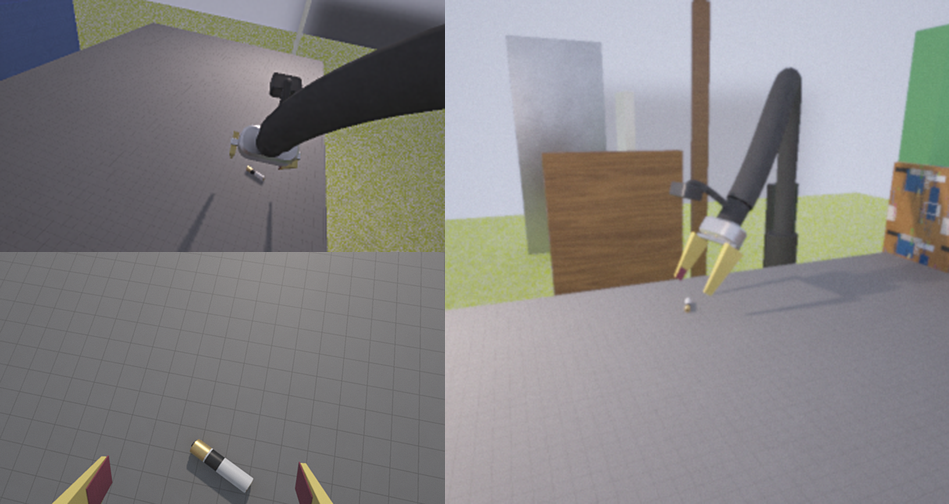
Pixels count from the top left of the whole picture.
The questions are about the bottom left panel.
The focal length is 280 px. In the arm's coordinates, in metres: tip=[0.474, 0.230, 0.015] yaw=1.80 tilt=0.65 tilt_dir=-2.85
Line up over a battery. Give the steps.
Battery: pixel (221, 465)
Where the gripper would land, going straight down: (210, 470)
Offset right in the image ~ 0.008 m
Offset up in the image ~ 0.003 m
Image right, in the arm's axes = (cos(yaw), sin(yaw)) = (cos(1.80), sin(1.80)) = (-0.227, 0.974)
Image up, in the arm's axes = (-sin(yaw), cos(yaw)) = (-0.974, -0.227)
Move = offset right * image right + offset up * image up = 0.008 * (-0.227, 0.974) + 0.003 * (-0.974, -0.227) = (-0.005, 0.007) m
New position = tip + move = (0.474, 0.230) + (-0.005, 0.007) = (0.469, 0.237) m
Length of the move = sqrt((-0.005)**2 + 0.007**2) = 0.009 m
Lined up before moving (within 0.02 m)? 0.009 < 0.02, so yes
